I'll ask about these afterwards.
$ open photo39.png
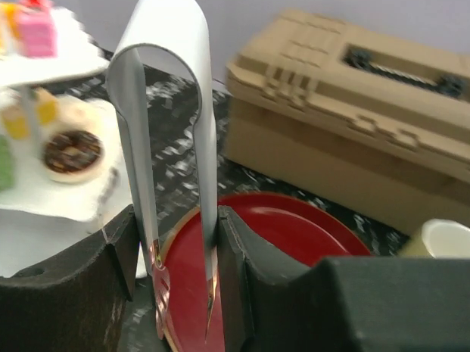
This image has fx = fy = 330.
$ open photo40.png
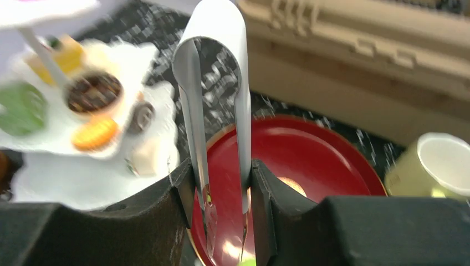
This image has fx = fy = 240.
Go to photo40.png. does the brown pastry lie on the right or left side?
Left
